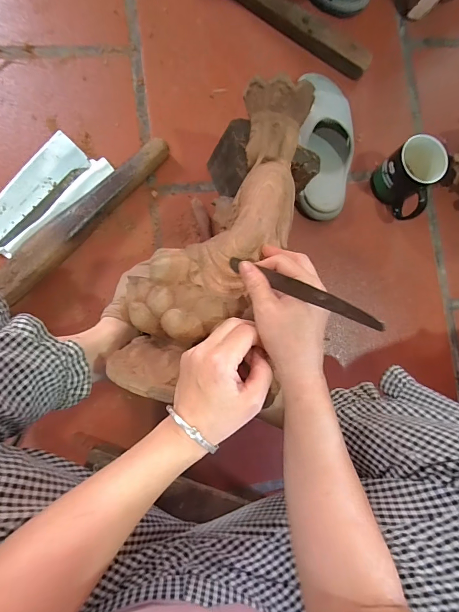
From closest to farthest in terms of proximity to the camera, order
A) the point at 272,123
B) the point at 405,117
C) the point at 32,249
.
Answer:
the point at 272,123 → the point at 32,249 → the point at 405,117

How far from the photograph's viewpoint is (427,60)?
2.206ft

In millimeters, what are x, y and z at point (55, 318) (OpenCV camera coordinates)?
(-271, 20, 539)

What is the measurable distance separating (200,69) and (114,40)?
0.152 m

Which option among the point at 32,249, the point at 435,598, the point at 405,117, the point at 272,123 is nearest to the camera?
the point at 435,598

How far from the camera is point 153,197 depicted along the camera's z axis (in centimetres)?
58.8

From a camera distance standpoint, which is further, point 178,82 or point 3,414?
point 178,82

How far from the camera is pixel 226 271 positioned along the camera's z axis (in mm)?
376

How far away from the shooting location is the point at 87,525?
0.834ft

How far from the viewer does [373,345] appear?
0.615m

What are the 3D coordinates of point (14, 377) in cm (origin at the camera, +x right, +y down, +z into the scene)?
(-20.7, 6.8, 33.3)

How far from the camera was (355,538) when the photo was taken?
282mm

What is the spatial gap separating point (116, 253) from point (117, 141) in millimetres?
193

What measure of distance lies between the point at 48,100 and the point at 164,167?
22.0cm

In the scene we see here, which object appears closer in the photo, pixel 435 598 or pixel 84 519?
pixel 84 519

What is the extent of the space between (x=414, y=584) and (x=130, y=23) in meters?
0.856

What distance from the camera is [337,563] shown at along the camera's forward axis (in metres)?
0.279

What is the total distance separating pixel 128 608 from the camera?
29.0 centimetres

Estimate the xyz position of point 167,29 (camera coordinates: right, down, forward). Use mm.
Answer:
(-110, -489, 613)

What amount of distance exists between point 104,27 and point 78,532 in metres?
0.739

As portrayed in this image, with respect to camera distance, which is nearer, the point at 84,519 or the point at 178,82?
the point at 84,519

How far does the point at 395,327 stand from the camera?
2.071 feet

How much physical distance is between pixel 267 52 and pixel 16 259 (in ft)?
1.815
